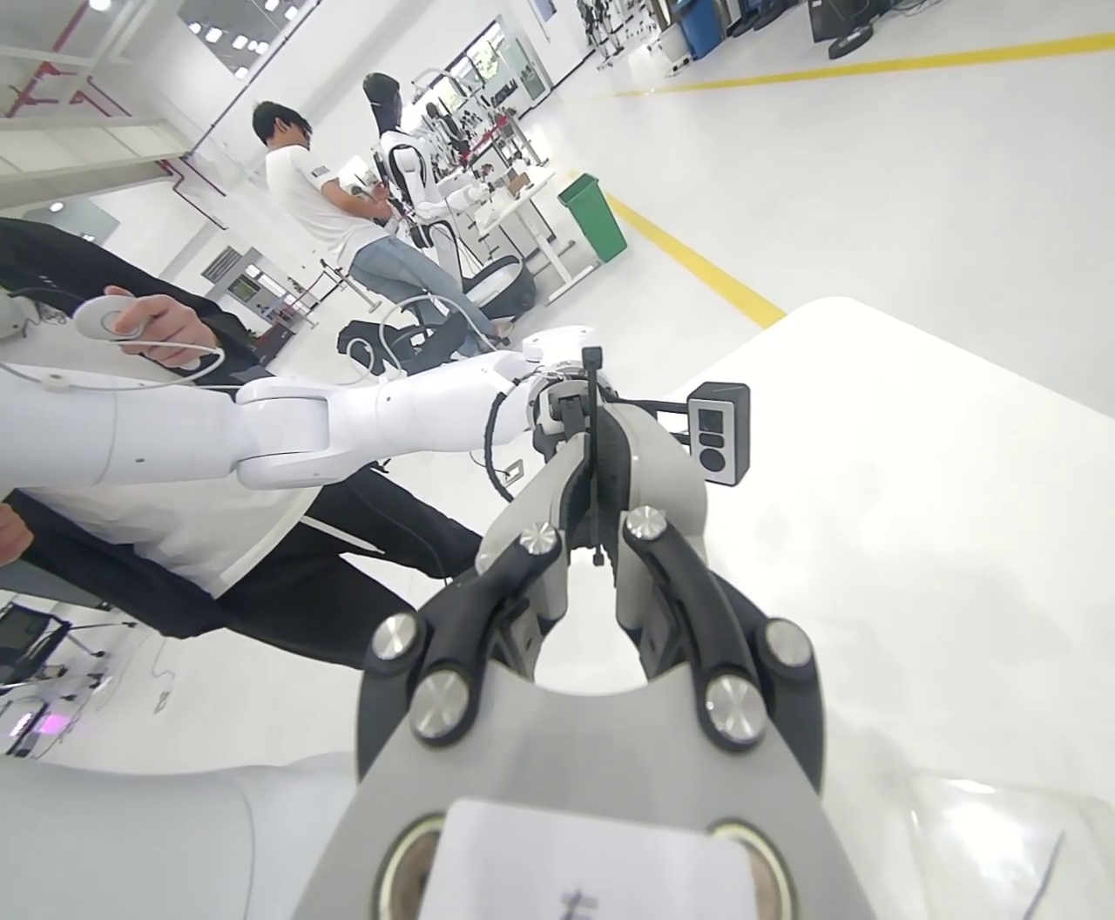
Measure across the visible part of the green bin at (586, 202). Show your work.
Real size ≈ 53.0 cm
Edges: (573, 182), (621, 252)
Apparent size = sqrt((621 - 573)^2 + (252 - 182)^2) = 85 px
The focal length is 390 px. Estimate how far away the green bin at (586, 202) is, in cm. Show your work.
Depth = focal length * real size / apparent size = 390 * 53.0 / 85 = 243.2 cm
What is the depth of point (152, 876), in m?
0.211
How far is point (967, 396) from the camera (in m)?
0.394
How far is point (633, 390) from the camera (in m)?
1.792
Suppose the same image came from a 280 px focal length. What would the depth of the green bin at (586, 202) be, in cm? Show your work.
Depth = focal length * real size / apparent size = 280 * 53.0 / 85 = 174.6 cm
